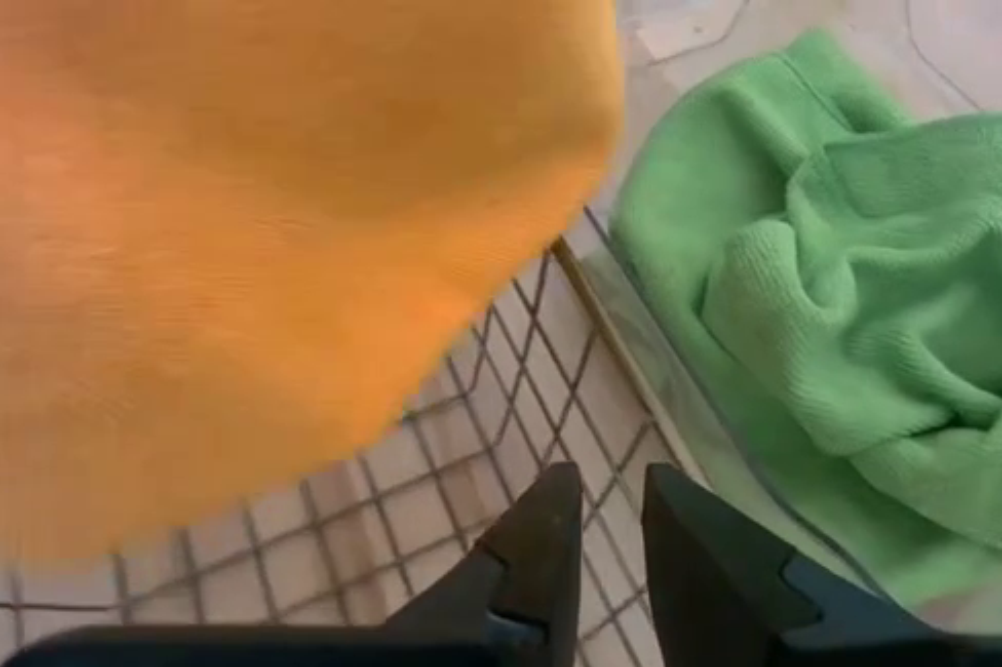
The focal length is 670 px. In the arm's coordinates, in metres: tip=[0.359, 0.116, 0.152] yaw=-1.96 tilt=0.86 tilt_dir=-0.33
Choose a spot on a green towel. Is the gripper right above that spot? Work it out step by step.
Green towel: pixel (949, 362)
Going straight down, the gripper lands at: (607, 626)
Gap right in the image ≈ 0.113 m
Gap up in the image ≈ 0.070 m
Image right, in the arm's axes = (cos(yaw), sin(yaw)) = (cos(-1.96), sin(-1.96)) = (-0.379, -0.925)
Image up, in the arm's axes = (-sin(yaw), cos(yaw)) = (0.925, -0.379)
Move = gap right × image right + gap up × image up = 0.113 × (-0.379, -0.925) + 0.070 × (0.925, -0.379) = (0.022, -0.131) m
New position = tip + move = (0.359, 0.116) + (0.022, -0.131) = (0.381, -0.015) m
Length of the move = √(0.022² + (-0.131)²) = 0.133 m
Lined up (within 0.02 m)? 0.133 ≥ 0.02, so no
